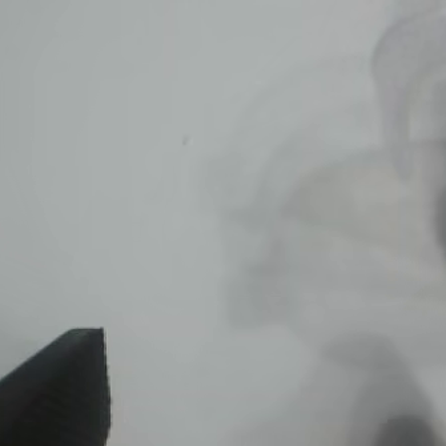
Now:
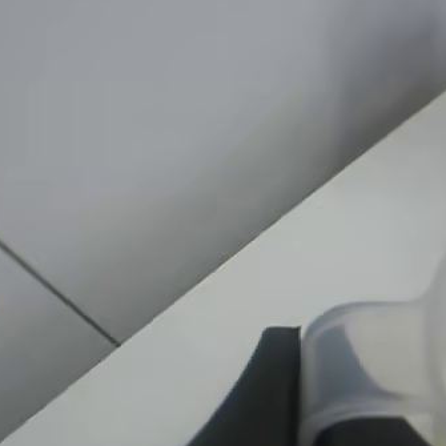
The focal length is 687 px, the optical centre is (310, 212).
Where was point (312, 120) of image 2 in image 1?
out of view
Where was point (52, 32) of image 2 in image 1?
out of view
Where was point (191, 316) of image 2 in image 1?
out of view
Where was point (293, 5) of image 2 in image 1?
out of view
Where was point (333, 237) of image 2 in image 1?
out of view
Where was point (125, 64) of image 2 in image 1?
out of view
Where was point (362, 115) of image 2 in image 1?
out of view
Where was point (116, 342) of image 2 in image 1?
out of view
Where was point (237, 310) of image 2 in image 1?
out of view
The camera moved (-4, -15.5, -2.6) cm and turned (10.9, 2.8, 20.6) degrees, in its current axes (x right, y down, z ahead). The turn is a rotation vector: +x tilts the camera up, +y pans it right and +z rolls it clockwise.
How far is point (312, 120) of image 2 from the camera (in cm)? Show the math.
In image 1: out of view, so can't triangulate
Estimated depth ≈ 50.5 cm
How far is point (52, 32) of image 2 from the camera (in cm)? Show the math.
In image 1: out of view, so can't triangulate
Estimated depth ≈ 37.4 cm
